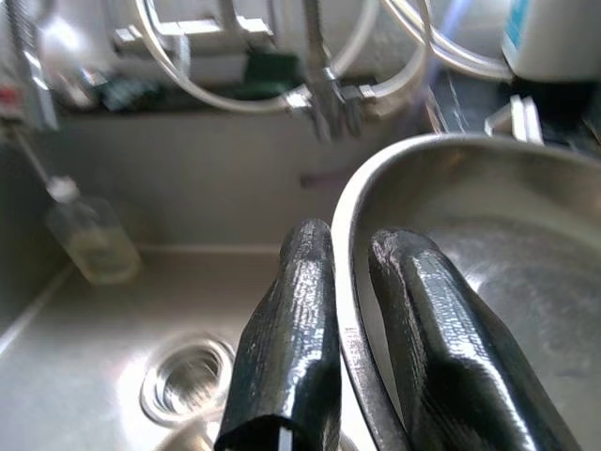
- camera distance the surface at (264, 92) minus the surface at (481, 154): 252 millimetres.
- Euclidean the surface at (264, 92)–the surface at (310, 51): 151 millimetres.
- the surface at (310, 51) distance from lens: 278 millimetres.
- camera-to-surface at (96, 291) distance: 550 millimetres.
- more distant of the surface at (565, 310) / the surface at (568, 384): The surface at (565, 310).
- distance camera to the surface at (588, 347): 138 millimetres.
